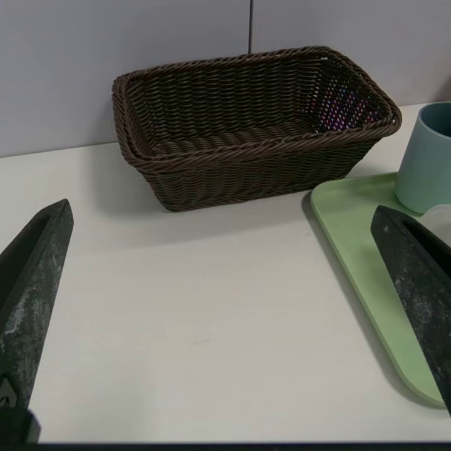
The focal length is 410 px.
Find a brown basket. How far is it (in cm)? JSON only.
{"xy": [244, 127], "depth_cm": 57.3}
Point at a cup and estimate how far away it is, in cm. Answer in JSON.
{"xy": [442, 145], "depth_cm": 37.7}
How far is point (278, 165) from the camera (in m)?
0.430
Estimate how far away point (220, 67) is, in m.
0.516
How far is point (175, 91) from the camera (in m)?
0.525
